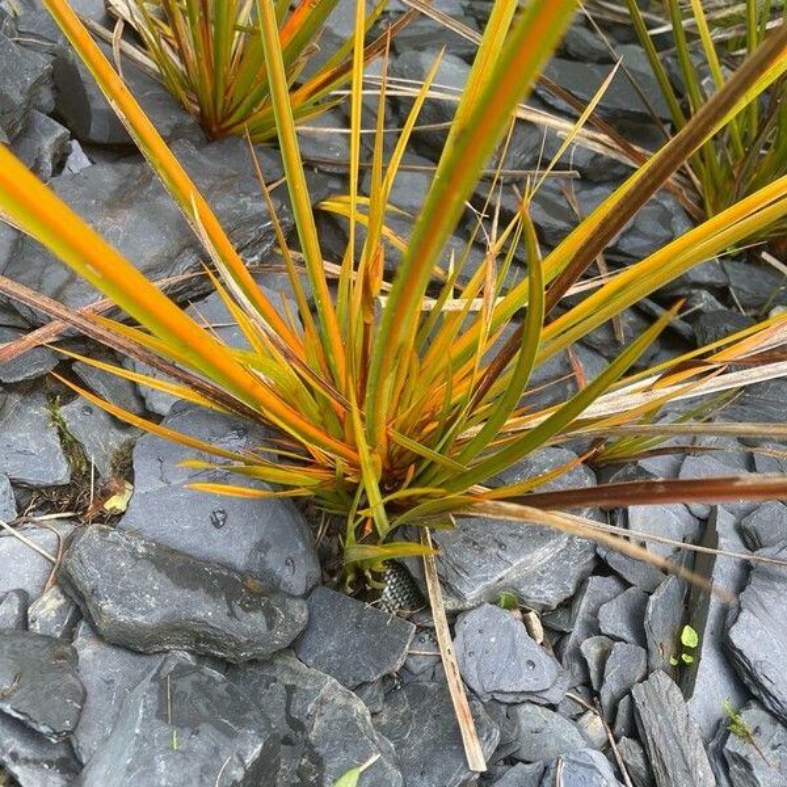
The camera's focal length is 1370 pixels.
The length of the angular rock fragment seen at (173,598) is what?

83 millimeters

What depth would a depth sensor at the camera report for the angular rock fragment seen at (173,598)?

462 millimeters

